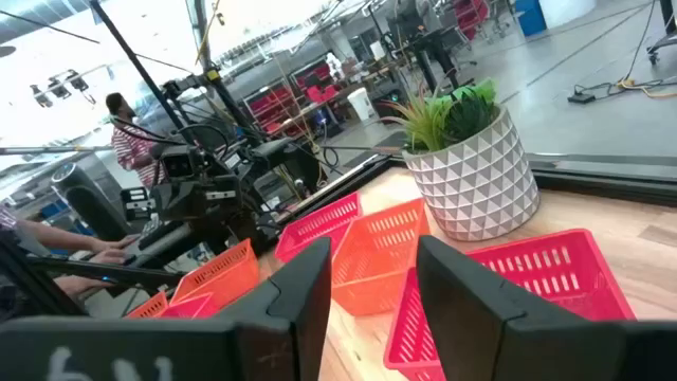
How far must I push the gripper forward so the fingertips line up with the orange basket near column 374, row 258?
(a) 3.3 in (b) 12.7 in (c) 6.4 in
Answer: (b) 12.7 in
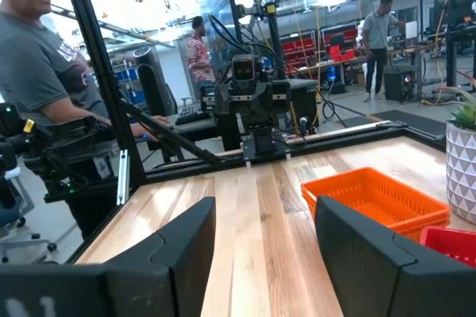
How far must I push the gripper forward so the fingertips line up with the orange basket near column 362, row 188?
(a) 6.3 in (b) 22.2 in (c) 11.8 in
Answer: (c) 11.8 in
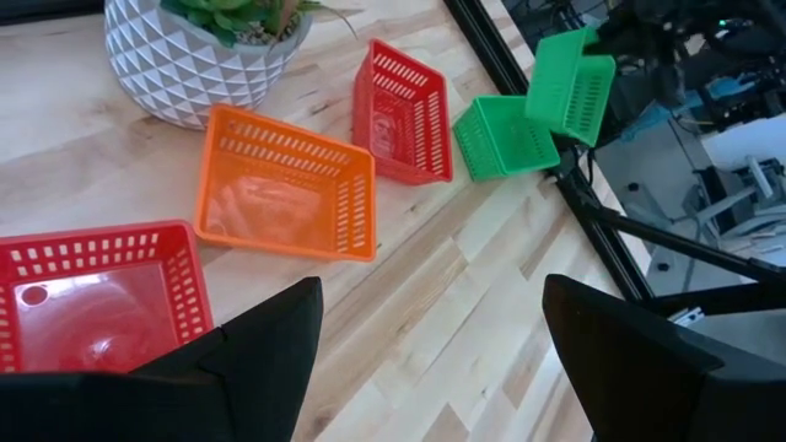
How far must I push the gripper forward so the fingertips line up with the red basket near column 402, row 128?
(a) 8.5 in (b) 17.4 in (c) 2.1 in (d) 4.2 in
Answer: (b) 17.4 in
